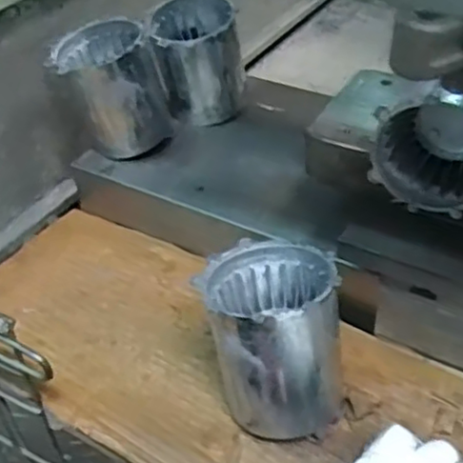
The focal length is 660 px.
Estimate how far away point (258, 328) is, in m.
0.43
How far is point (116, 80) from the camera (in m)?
0.63
